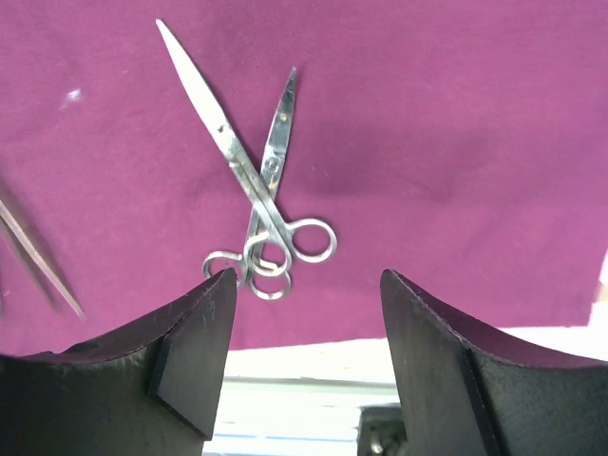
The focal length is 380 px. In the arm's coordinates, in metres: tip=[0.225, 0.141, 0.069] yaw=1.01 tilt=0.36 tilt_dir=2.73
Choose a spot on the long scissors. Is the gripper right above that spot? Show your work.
Long scissors: pixel (279, 232)
Spot straight below the gripper: (315, 212)
Error right in the image ≈ -0.019 m
Error up in the image ≈ -0.012 m
Image right, in the arm's axes = (cos(yaw), sin(yaw)) = (cos(1.01), sin(1.01)) = (0.532, 0.847)
Image up, in the arm's axes = (-sin(yaw), cos(yaw)) = (-0.847, 0.532)
Move = error right × image right + error up × image up = -0.019 × (0.532, 0.847) + (-0.012) × (-0.847, 0.532) = (0.000, -0.022) m
New position = tip + move = (0.225, 0.141) + (0.000, -0.022) = (0.225, 0.119) m
Distance to move = √(0.000² + (-0.022)²) = 0.022 m
Lined up (within 0.02 m)? 0.022 ≥ 0.02, so no
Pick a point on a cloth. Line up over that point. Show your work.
Cloth: pixel (448, 147)
Spot straight below the gripper: (315, 212)
Error right in the image ≈ 0.064 m
Error up in the image ≈ 0.038 m
Image right, in the arm's axes = (cos(yaw), sin(yaw)) = (cos(1.01), sin(1.01)) = (0.532, 0.847)
Image up, in the arm's axes = (-sin(yaw), cos(yaw)) = (-0.847, 0.532)
Move = error right × image right + error up × image up = 0.064 × (0.532, 0.847) + 0.038 × (-0.847, 0.532) = (0.002, 0.074) m
New position = tip + move = (0.225, 0.141) + (0.002, 0.074) = (0.227, 0.215) m
Distance to move = √(0.002² + 0.074²) = 0.074 m
Already lined up (within 0.02 m)? 0.074 ≥ 0.02, so no
